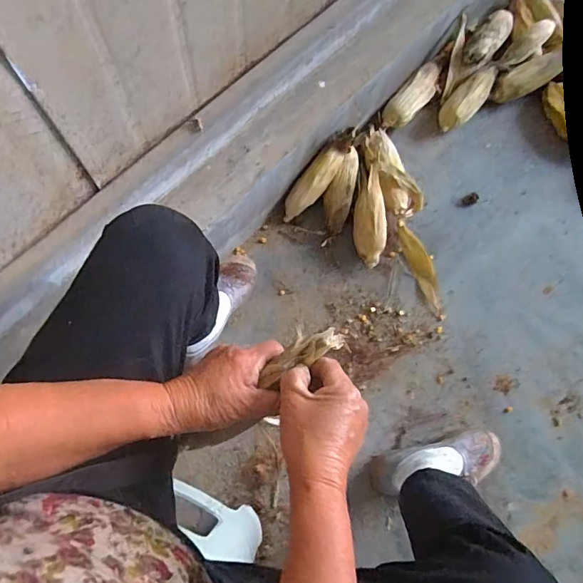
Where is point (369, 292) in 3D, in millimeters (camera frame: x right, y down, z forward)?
(151, 2, 862)

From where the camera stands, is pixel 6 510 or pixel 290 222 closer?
pixel 6 510

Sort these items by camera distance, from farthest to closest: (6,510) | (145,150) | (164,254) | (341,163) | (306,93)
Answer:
(341,163)
(306,93)
(145,150)
(164,254)
(6,510)

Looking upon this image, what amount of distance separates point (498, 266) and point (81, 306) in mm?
781

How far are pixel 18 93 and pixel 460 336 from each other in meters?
0.770

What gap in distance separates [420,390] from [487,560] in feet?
1.460

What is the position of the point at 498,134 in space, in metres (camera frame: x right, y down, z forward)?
(0.435, -0.330, 0.937)

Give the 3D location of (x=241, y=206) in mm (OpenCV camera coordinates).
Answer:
(-82, -140, 735)

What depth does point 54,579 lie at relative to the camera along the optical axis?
25.2 centimetres

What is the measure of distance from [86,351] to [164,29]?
359 mm

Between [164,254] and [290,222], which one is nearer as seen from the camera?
[164,254]

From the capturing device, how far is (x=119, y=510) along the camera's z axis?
34.3cm

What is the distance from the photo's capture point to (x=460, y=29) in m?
0.869

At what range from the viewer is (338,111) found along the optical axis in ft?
2.472

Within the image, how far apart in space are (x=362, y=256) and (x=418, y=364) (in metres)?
0.228

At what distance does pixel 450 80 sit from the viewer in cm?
91.1

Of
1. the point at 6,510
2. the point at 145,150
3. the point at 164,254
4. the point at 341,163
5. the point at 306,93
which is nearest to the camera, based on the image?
the point at 6,510

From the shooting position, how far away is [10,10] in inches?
14.26

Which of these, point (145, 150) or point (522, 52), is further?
point (522, 52)

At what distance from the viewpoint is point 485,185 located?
0.918 meters

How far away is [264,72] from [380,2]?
0.803 feet

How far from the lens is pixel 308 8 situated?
65.3 centimetres

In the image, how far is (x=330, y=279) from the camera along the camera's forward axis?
0.864 metres
